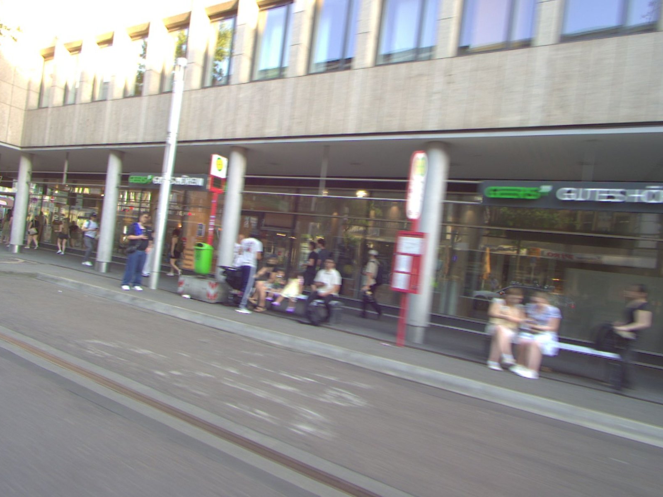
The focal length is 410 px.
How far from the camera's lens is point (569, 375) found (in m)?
7.04

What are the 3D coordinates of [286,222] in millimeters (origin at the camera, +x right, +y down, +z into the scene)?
(-1913, -1065, 17461)

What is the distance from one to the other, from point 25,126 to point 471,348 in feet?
55.6

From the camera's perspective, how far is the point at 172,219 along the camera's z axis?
22.9 metres

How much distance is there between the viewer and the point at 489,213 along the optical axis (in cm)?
1067

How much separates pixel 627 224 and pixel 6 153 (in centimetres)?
2160

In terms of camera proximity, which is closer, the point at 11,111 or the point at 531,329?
the point at 531,329

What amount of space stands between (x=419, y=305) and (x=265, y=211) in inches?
413

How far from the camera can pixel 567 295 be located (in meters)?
9.80

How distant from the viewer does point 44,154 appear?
590 inches

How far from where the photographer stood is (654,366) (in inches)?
352

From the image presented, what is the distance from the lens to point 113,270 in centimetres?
1430

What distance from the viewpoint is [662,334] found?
29.4 ft

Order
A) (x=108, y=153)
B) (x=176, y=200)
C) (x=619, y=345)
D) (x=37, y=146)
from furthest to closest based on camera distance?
(x=176, y=200), (x=37, y=146), (x=108, y=153), (x=619, y=345)

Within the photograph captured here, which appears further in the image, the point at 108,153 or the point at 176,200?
the point at 176,200

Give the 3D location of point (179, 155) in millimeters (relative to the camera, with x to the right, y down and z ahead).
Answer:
(-4576, -2694, 12181)

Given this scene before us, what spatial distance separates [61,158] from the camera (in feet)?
50.5

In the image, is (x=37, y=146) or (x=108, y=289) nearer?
(x=108, y=289)

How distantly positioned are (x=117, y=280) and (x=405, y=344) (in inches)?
336

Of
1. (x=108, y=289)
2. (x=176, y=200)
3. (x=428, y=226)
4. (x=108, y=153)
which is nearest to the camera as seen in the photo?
(x=428, y=226)

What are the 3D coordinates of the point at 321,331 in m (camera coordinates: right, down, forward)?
(-0.20, 1.55, 7.83)

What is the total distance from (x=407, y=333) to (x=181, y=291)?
5579mm

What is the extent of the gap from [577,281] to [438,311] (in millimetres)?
4011
